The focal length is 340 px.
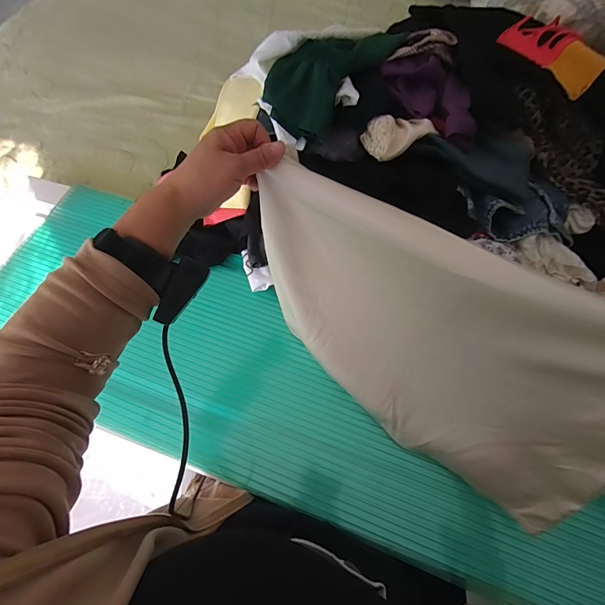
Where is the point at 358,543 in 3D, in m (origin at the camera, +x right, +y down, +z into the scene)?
(0.073, 0.318, 0.445)

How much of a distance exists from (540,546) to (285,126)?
2.626 ft

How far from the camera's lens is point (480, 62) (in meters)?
0.589

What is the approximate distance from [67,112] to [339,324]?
1.042m

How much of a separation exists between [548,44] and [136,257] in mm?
696

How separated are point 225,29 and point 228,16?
7.0cm

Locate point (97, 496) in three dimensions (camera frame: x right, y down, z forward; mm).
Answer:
(-609, 577, 999)

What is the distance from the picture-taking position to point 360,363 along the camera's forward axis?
469 millimetres

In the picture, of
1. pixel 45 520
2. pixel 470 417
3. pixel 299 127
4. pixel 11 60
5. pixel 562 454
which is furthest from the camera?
pixel 11 60

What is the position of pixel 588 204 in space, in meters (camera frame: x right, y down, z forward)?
(0.508, -0.174, 0.597)

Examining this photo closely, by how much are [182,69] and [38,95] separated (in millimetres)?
425

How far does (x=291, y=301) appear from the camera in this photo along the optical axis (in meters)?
0.461

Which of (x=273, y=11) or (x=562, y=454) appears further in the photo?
(x=273, y=11)

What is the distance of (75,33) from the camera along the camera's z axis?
1.124m

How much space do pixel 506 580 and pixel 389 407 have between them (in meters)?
0.429

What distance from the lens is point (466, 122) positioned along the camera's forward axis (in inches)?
19.58

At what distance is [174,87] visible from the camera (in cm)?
98.2

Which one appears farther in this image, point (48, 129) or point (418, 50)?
point (48, 129)

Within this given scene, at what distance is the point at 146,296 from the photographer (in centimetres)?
32.0

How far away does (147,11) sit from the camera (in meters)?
1.182

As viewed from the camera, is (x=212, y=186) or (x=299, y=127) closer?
(x=212, y=186)

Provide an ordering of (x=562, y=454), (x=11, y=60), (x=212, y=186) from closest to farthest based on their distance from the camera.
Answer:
(x=212, y=186), (x=562, y=454), (x=11, y=60)

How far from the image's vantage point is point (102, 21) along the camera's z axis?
116.0cm
